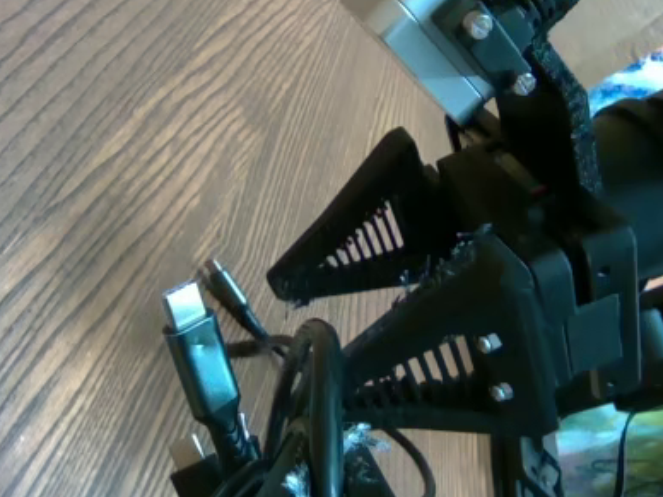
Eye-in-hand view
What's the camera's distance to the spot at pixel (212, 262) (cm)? 29.7 cm
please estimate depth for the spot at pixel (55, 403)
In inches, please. 7.9 in
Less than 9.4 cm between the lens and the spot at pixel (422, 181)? No
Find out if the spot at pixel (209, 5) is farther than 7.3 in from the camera Yes
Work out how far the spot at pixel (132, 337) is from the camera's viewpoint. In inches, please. 9.4 in
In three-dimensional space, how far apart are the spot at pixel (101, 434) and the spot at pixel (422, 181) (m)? 0.155 m
